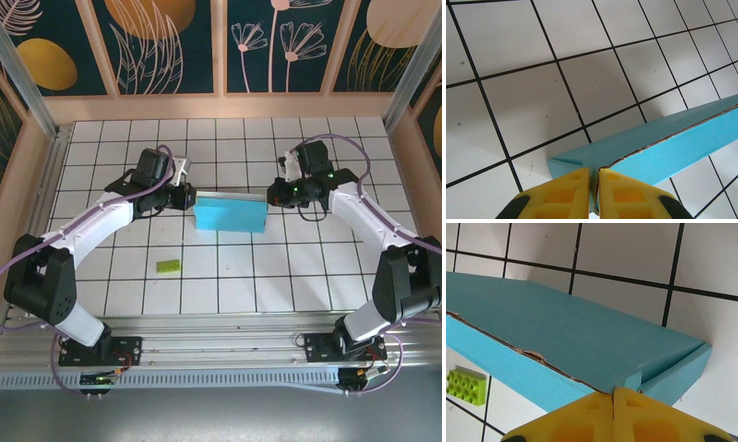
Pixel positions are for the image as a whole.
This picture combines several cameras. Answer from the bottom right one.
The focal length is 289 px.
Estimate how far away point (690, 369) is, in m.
0.18
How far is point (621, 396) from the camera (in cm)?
8.3
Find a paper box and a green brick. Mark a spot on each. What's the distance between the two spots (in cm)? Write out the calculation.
Paper box: pixel (541, 326), depth ≈ 14.2 cm
Green brick: pixel (466, 384), depth ≈ 34.9 cm
Difference across the image ≈ 16.5 cm
Depth difference = 34.9 - 14.2 = 20.7 cm
Straight-line distance = √(difference across the image² + depth difference²) = √(16.5² + 20.7²) = 26.5 cm
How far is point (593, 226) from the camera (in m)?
0.27
